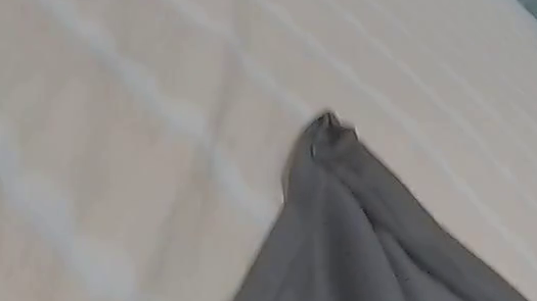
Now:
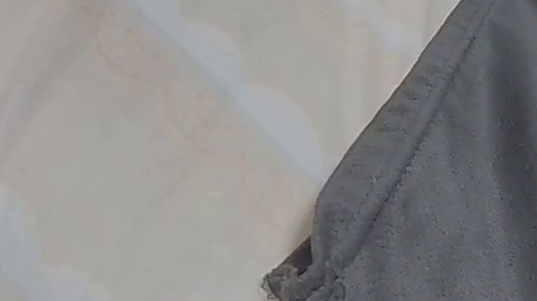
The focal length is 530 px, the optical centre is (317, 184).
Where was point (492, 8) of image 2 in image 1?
out of view
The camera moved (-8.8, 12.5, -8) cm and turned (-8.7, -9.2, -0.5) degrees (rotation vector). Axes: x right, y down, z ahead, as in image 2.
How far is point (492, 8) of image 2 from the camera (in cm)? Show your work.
Same point in image 1: out of view, so can't triangulate
Estimated depth ≈ 24.7 cm
